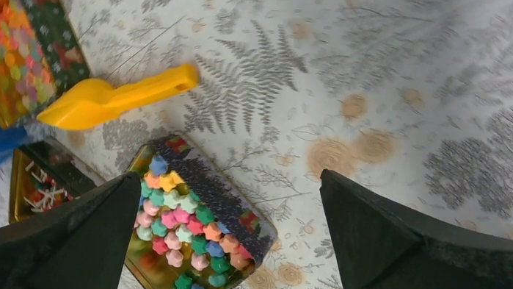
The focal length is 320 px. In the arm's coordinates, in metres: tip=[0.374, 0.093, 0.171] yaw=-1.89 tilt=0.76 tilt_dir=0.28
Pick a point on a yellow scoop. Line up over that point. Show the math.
Yellow scoop: at (92, 103)
Going straight down, the gripper lands at: (317, 115)
Error right in the picture ≈ -0.238 m
Error up in the picture ≈ 0.003 m
Picture right, in the arm's axes = (cos(yaw), sin(yaw)) = (cos(-1.89), sin(-1.89)) = (-0.314, -0.949)
Picture up, in the arm's axes = (-sin(yaw), cos(yaw)) = (0.949, -0.314)
Move = error right * picture right + error up * picture up = -0.238 * (-0.314, -0.949) + 0.003 * (0.949, -0.314) = (0.078, 0.225) m
New position = tip + move = (0.374, 0.093) + (0.078, 0.225) = (0.452, 0.318) m
Distance to move = sqrt(0.078^2 + 0.225^2) = 0.238 m
Lined up before moving (within 0.02 m)? 0.238 >= 0.02, so no
